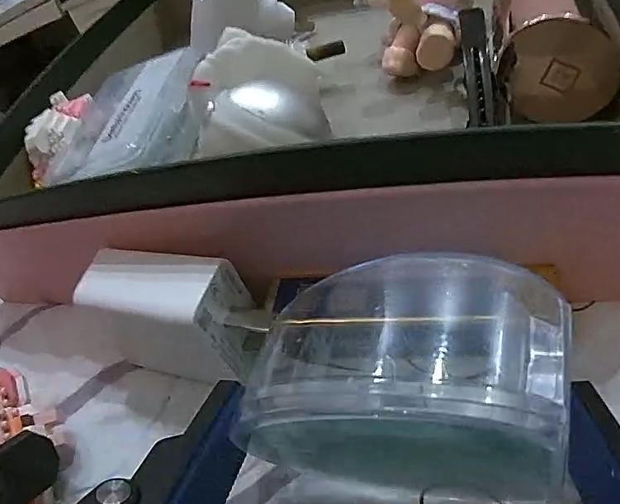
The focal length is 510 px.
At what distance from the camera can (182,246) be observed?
0.14 m

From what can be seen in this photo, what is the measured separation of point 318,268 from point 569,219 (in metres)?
0.07

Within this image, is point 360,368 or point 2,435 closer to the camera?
point 360,368

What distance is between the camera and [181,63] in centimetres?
22.7

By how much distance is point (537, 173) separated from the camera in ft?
0.32

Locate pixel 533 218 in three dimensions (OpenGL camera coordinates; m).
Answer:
(0.050, 0.008, -0.106)

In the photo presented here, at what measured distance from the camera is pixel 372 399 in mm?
79

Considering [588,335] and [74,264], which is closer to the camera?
[588,335]

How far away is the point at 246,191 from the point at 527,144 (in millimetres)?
66

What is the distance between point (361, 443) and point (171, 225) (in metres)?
0.08

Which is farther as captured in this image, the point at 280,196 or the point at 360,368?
the point at 280,196

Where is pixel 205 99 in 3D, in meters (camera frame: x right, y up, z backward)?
(-0.039, 0.054, -0.175)

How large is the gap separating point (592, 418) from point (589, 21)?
0.13m

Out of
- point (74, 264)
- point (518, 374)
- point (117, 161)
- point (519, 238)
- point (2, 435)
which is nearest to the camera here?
point (518, 374)

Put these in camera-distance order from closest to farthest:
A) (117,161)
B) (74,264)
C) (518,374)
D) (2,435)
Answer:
(518,374) < (2,435) < (74,264) < (117,161)

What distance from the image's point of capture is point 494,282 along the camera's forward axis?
88mm

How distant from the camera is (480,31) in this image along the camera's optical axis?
177mm

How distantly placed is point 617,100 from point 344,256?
0.12 metres

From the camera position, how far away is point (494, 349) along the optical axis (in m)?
0.08

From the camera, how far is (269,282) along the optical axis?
14.5cm

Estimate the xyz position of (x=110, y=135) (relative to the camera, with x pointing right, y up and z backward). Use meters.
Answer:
(-0.087, 0.049, -0.202)

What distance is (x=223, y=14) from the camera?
0.24 m
